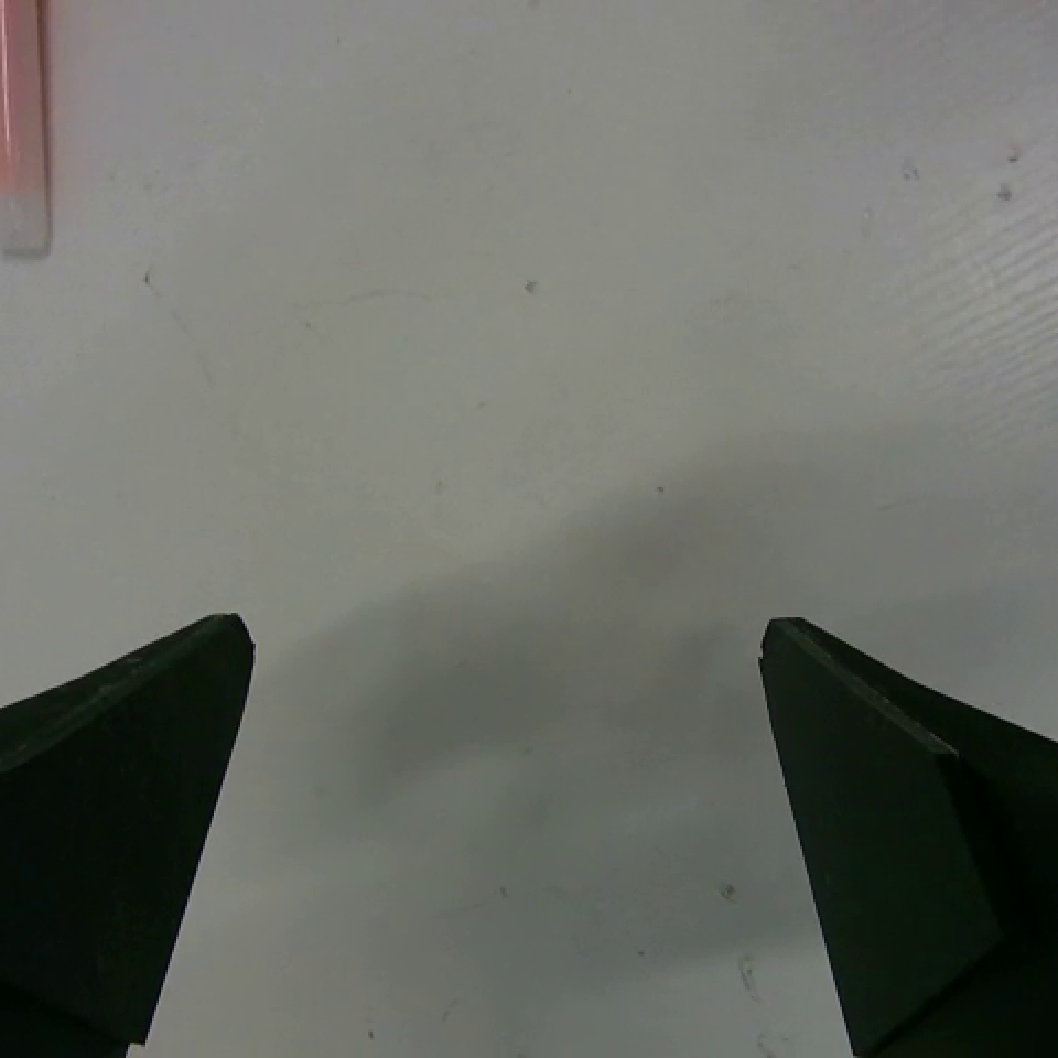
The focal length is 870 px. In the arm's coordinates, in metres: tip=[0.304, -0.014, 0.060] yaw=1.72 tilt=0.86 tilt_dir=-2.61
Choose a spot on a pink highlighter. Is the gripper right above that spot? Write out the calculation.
Pink highlighter: at (9, 203)
Spot straight below the gripper: (619, 582)
Gap right in the picture ≈ -0.188 m
Gap up in the picture ≈ 0.107 m
Picture right, in the arm's axes = (cos(yaw), sin(yaw)) = (cos(1.72), sin(1.72)) = (-0.149, 0.989)
Picture up, in the arm's axes = (-sin(yaw), cos(yaw)) = (-0.989, -0.149)
Move = gap right × picture right + gap up × picture up = -0.188 × (-0.149, 0.989) + 0.107 × (-0.989, -0.149) = (-0.078, -0.202) m
Goal = tip + move = (0.304, -0.014) + (-0.078, -0.202) = (0.226, -0.216) m
Distance to move = √((-0.078)² + (-0.202)²) = 0.217 m
Lined up (within 0.02 m)? 0.217 ≥ 0.02, so no
